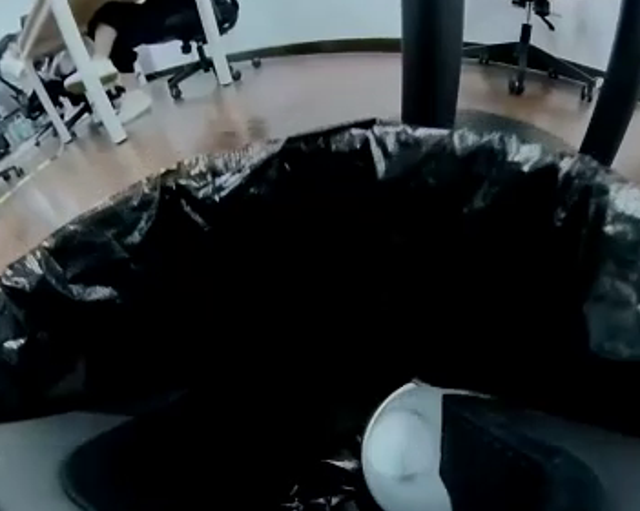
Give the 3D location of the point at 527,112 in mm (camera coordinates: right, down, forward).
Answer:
(579, -405, 610)

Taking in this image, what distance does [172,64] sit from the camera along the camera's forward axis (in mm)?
2383

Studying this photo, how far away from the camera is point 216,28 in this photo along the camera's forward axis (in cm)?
109.5

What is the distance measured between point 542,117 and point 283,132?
716 millimetres

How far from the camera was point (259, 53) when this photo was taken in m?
1.818

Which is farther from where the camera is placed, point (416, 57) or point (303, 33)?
point (303, 33)

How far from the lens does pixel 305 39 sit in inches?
62.17

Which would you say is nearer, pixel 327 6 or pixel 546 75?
pixel 546 75

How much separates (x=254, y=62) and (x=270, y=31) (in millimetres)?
368

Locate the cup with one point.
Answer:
(405,458)

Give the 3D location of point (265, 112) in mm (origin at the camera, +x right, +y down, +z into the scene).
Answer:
(-181, -472, 843)

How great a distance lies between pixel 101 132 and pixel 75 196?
78.7 cm

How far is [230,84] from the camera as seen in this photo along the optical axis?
125.5 cm

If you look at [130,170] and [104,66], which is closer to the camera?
[130,170]

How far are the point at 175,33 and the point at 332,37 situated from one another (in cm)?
93.5

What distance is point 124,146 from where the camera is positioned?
90.0cm

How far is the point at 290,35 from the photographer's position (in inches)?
63.16

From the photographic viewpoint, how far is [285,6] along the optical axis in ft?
4.773
